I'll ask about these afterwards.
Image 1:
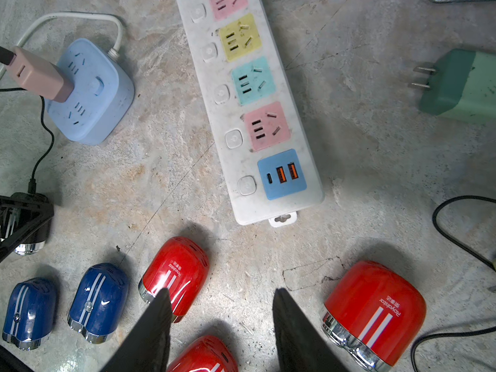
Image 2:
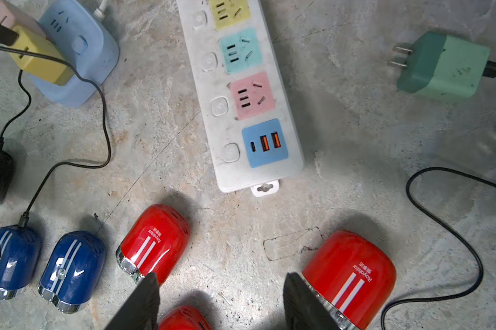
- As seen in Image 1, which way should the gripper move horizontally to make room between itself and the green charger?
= left
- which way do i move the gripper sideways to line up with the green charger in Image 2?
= right
